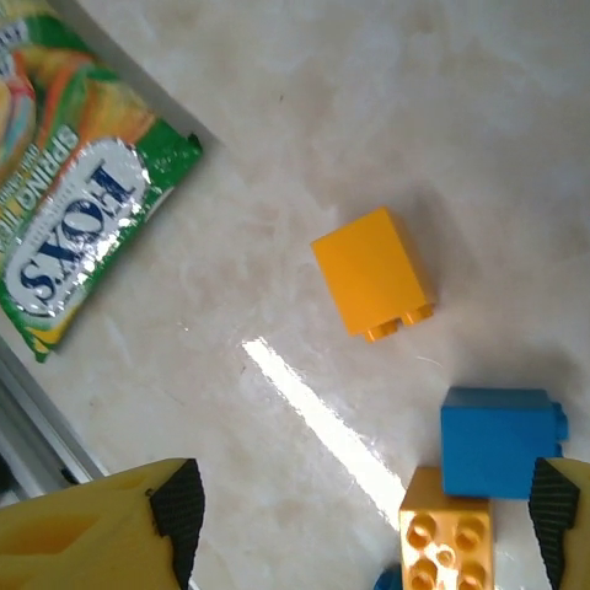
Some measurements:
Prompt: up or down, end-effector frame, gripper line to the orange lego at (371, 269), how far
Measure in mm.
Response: 7 millimeters up

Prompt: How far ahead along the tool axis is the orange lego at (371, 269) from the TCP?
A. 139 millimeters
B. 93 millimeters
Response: B

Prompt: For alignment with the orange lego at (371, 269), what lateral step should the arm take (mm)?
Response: 2 millimeters right

